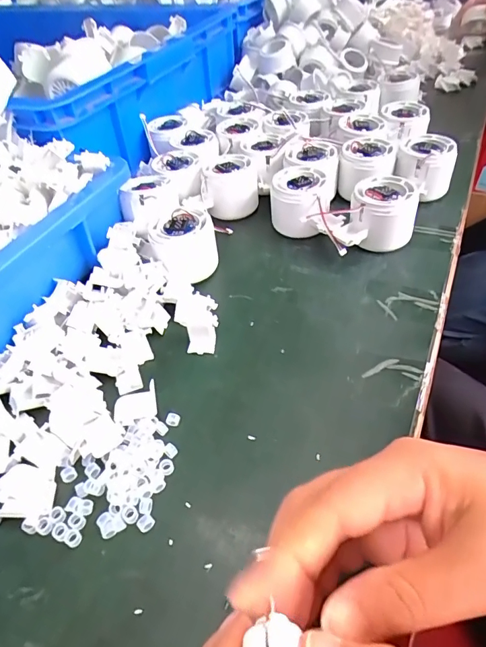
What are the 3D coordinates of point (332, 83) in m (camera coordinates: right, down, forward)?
(0.127, -0.341, 0.625)

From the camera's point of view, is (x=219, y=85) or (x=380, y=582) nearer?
(x=380, y=582)

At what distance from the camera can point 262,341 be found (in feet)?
1.155

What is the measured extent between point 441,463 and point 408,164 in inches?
14.15

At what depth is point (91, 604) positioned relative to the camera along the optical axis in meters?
0.231

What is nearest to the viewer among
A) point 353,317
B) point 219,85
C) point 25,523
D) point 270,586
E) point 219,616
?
point 270,586

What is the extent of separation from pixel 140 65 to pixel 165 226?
226 millimetres

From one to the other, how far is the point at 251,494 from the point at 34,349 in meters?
0.202

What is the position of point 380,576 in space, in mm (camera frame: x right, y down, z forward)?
(50, 92, 159)

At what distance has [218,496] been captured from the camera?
268 millimetres

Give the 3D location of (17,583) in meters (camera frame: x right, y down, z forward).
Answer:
(-0.123, 0.142, 0.241)

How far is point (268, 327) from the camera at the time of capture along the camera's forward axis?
1.190ft

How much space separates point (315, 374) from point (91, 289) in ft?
0.664

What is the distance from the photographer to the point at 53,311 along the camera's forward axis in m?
0.366

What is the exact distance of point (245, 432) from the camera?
296mm

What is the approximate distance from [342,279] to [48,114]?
1.043 ft

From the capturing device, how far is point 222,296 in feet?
1.282

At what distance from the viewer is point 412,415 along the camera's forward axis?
0.957 feet

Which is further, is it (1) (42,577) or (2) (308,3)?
(2) (308,3)

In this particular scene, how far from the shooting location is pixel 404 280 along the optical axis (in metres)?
0.389

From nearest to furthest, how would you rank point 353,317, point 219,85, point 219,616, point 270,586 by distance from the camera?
1. point 270,586
2. point 219,616
3. point 353,317
4. point 219,85

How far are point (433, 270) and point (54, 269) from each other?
329mm

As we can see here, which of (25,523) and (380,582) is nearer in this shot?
(380,582)
